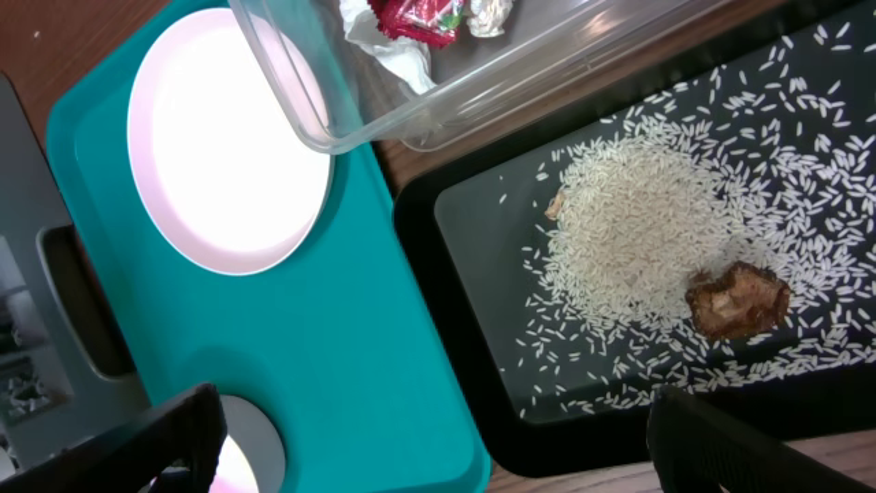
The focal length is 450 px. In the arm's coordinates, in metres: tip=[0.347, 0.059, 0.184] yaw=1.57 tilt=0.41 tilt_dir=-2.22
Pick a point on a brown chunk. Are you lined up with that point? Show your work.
Brown chunk: pixel (741, 303)
Spot straight below the gripper: (538, 248)
Error right in the image ≈ 0.104 m
Error up in the image ≈ -0.016 m
Image right, in the arm's axes = (cos(yaw), sin(yaw)) = (cos(1.57), sin(1.57)) = (0.001, 1.000)
Image up, in the arm's axes = (-sin(yaw), cos(yaw)) = (-1.000, 0.001)
Move = error right · image right + error up · image up = 0.104 · (0.001, 1.000) + (-0.016) · (-1.000, 0.001) = (0.016, 0.104) m
Target = tip + move = (0.347, 0.059) + (0.016, 0.104) = (0.363, 0.163) m
Distance to move = √(0.016² + 0.104²) = 0.105 m
Lined up (within 0.02 m)? 0.105 ≥ 0.02, so no
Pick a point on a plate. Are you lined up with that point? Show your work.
Plate: pixel (233, 180)
Spot straight below the gripper: (538, 248)
Error right in the image ≈ -0.230 m
Error up in the image ≈ 0.038 m
Image right, in the arm's axes = (cos(yaw), sin(yaw)) = (cos(1.57), sin(1.57)) = (0.001, 1.000)
Image up, in the arm's axes = (-sin(yaw), cos(yaw)) = (-1.000, 0.001)
Move = error right · image right + error up · image up = -0.230 · (0.001, 1.000) + 0.038 · (-1.000, 0.001) = (-0.038, -0.230) m
Target = tip + move = (0.347, 0.059) + (-0.038, -0.230) = (0.309, -0.171) m
Distance to move = √((-0.038)² + (-0.230)²) = 0.233 m
Lined up (within 0.02 m)? 0.233 ≥ 0.02, so no
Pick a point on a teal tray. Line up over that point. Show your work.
Teal tray: pixel (308, 336)
Spot straight below the gripper: (538, 248)
Error right in the image ≈ -0.171 m
Error up in the image ≈ -0.082 m
Image right, in the arm's axes = (cos(yaw), sin(yaw)) = (cos(1.57), sin(1.57)) = (0.001, 1.000)
Image up, in the arm's axes = (-sin(yaw), cos(yaw)) = (-1.000, 0.001)
Move = error right · image right + error up · image up = -0.171 · (0.001, 1.000) + (-0.082) · (-1.000, 0.001) = (0.082, -0.171) m
Target = tip + move = (0.347, 0.059) + (0.082, -0.171) = (0.429, -0.112) m
Distance to move = √(0.082² + (-0.171)²) = 0.190 m
Lined up already (within 0.02 m)? 0.190 ≥ 0.02, so no
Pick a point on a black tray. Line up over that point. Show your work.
Black tray: pixel (819, 403)
Spot straight below the gripper: (538, 248)
Error right in the image ≈ 0.150 m
Error up in the image ≈ -0.072 m
Image right, in the arm's axes = (cos(yaw), sin(yaw)) = (cos(1.57), sin(1.57)) = (0.001, 1.000)
Image up, in the arm's axes = (-sin(yaw), cos(yaw)) = (-1.000, 0.001)
Move = error right · image right + error up · image up = 0.150 · (0.001, 1.000) + (-0.072) · (-1.000, 0.001) = (0.072, 0.150) m
Target = tip + move = (0.347, 0.059) + (0.072, 0.150) = (0.419, 0.209) m
Distance to move = √(0.072² + 0.150²) = 0.166 m
Lined up already (within 0.02 m)? 0.166 ≥ 0.02, so no
